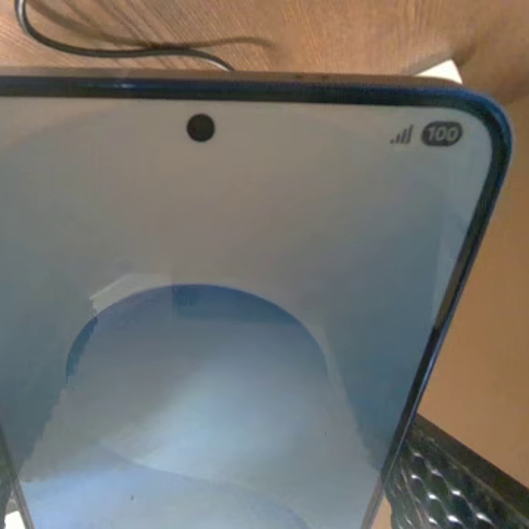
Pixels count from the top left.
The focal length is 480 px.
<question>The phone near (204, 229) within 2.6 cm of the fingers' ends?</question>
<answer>no</answer>
